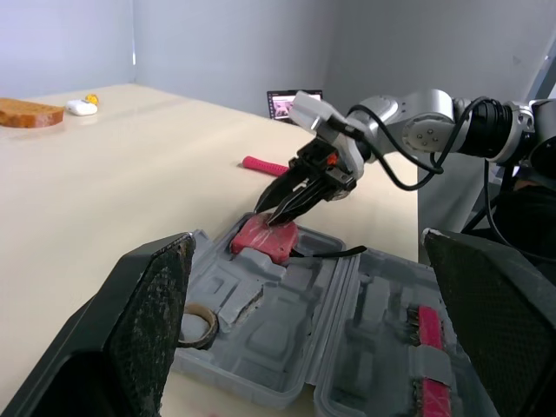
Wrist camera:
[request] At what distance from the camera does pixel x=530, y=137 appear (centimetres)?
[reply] 33.5 cm
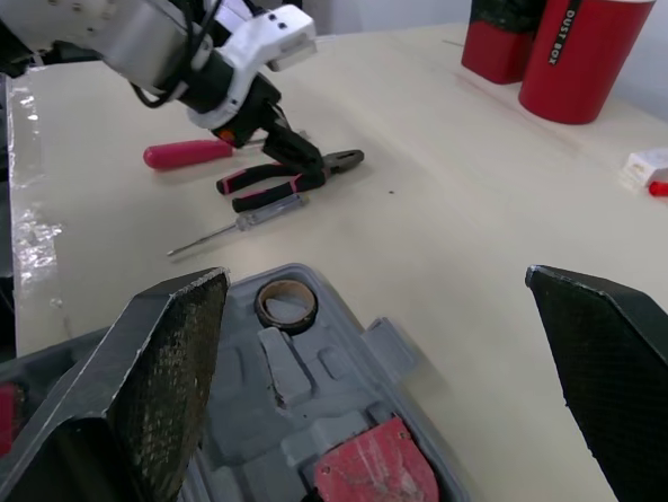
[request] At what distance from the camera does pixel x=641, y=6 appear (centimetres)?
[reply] 45.4 cm
